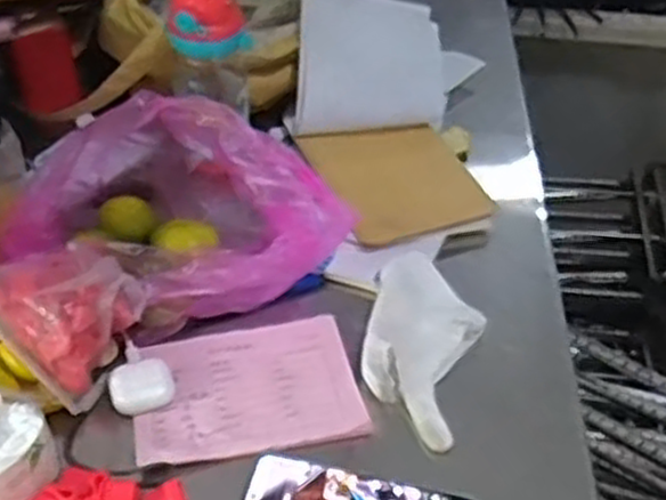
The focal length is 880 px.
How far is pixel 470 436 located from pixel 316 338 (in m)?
0.150

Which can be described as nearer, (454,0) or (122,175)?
(122,175)

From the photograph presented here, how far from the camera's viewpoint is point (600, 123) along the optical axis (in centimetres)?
138.9

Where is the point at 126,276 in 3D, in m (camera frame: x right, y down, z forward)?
(-0.162, 0.021, 0.682)

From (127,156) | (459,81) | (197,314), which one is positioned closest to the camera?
(197,314)

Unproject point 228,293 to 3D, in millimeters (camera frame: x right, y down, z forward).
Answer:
(-85, 36, 708)

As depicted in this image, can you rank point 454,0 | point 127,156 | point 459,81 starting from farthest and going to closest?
point 454,0
point 459,81
point 127,156

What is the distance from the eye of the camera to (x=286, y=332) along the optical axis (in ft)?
2.385

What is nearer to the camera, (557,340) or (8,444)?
(8,444)

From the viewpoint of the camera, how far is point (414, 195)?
854mm

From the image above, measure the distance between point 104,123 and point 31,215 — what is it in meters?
0.100

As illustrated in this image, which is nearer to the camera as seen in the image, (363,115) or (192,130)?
(192,130)

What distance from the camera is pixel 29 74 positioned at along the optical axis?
98.8cm

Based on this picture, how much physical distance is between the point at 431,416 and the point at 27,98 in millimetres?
617

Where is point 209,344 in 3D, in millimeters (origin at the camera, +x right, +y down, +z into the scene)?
(-102, 78, 718)

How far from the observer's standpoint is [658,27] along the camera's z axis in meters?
1.301

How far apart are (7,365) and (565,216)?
87.5 cm

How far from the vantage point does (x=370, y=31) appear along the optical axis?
36.95 inches

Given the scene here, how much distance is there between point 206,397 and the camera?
68.1 cm

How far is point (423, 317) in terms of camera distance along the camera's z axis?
716 mm

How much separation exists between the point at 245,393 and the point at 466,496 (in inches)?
7.26

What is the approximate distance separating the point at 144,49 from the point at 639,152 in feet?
2.841

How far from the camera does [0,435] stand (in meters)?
0.606
